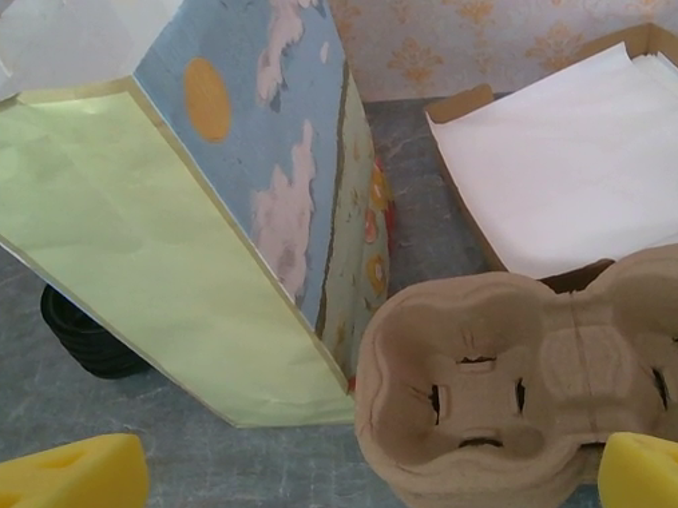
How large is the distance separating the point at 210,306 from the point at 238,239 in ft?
0.199

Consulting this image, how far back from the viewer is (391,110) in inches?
22.24

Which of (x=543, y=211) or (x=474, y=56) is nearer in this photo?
(x=543, y=211)

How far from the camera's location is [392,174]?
498mm

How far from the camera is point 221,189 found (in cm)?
19.5

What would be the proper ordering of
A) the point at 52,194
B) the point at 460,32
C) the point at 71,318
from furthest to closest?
the point at 460,32 → the point at 71,318 → the point at 52,194

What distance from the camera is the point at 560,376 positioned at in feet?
0.715

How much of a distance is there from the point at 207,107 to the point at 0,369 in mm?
451

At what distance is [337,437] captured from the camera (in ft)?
1.155

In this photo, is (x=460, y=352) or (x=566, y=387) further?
(x=460, y=352)

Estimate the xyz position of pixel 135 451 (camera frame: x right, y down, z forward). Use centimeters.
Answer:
(-3.5, 3.5, 9.3)

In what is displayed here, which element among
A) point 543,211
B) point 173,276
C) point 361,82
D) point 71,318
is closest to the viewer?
point 173,276

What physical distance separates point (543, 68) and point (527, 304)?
1.107 feet

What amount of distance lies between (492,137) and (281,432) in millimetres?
289

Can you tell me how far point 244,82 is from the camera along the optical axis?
219 mm

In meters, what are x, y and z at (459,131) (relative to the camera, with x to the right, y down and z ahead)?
(0.105, -0.106, 0.451)

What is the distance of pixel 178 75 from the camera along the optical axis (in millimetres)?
178

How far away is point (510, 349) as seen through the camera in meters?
0.275

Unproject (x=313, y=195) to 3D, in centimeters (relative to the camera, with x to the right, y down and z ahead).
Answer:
(-1.3, -3.0, 27.4)

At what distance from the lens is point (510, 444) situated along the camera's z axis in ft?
0.807

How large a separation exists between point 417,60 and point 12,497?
53.5 centimetres

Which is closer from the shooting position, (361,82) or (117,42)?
(117,42)

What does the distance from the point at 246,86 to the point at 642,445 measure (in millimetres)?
195
